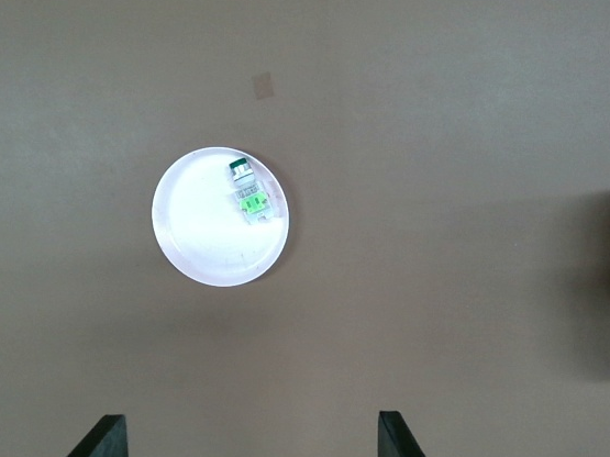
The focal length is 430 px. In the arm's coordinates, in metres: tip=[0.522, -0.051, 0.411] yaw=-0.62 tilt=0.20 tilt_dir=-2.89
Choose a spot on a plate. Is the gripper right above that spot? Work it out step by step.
Plate: at (207, 238)
Going straight down, the gripper lands at: (314, 232)
Gap right in the image: about -0.148 m
Gap up in the image: about -0.010 m
Image right, in the arm's axes = (cos(yaw), sin(yaw)) = (cos(-0.62), sin(-0.62)) = (0.814, -0.581)
Image up, in the arm's axes = (-sin(yaw), cos(yaw)) = (0.581, 0.814)
Move = gap right * image right + gap up * image up = -0.148 * (0.814, -0.581) + (-0.010) * (0.581, 0.814) = (-0.126, 0.078) m
Goal = tip + move = (0.522, -0.051) + (-0.126, 0.078) = (0.396, 0.027) m
Distance to move = sqrt((-0.126)^2 + 0.078^2) = 0.148 m
Lined up (within 0.02 m)? 0.148 >= 0.02, so no
